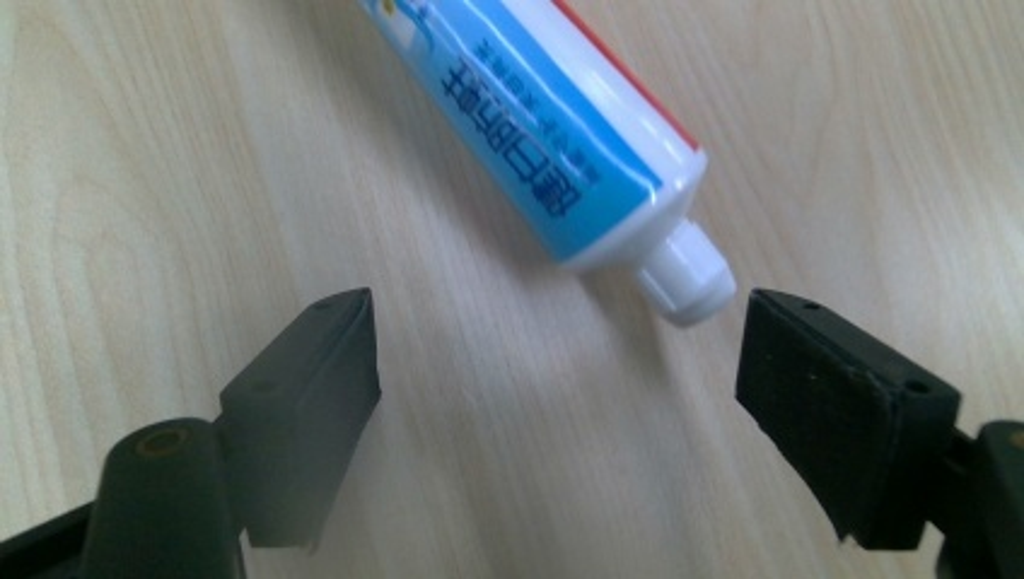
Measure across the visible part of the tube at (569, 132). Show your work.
True size ≈ 3.1 cm
Endpoints: (502, 184), (638, 80)
Size in pixels = √((638 - 502)² + (184 - 80)²) = 171 px
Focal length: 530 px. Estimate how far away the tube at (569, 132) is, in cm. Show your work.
Depth = focal length × true size / size in pixels = 530 × 3.1 / 171 = 9.6 cm
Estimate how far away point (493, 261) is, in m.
0.124
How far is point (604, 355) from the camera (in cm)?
12.7
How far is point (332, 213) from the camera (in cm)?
12.0
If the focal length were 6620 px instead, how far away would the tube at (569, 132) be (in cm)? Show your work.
Depth = focal length × true size / size in pixels = 6620 × 3.1 / 171 = 120.0 cm
